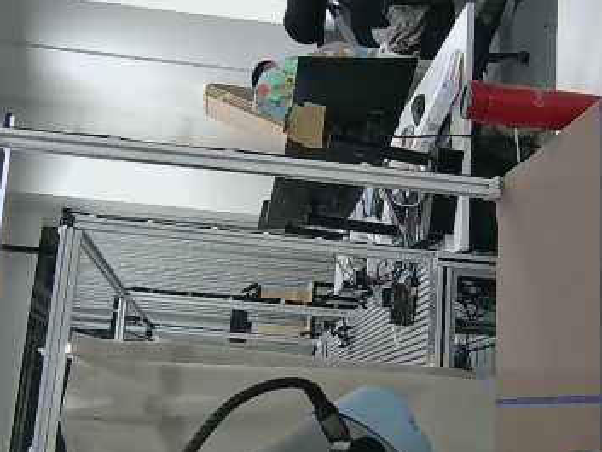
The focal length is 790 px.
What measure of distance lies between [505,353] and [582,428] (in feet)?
1.038

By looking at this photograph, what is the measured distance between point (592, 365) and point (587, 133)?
0.322 meters

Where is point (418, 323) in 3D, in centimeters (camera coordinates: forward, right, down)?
(207.3, 31.2, 25.8)

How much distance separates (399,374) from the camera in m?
1.881

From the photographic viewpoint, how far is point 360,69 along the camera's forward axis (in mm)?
2139

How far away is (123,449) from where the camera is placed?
1.827 m

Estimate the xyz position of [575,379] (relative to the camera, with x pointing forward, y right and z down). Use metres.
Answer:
(1.049, 0.370, 0.207)

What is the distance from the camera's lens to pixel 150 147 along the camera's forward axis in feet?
4.518

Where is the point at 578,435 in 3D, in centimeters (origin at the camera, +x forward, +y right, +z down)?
(101.9, 36.6, 27.6)

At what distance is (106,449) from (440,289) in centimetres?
90.2

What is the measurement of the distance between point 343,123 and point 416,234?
382mm

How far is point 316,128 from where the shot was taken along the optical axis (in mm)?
2245

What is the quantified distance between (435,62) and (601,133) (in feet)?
4.695

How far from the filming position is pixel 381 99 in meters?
2.223

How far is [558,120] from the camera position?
4.184 ft

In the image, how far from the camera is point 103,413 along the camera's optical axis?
1.814 metres

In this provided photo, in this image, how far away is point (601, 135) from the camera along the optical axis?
1.053 meters
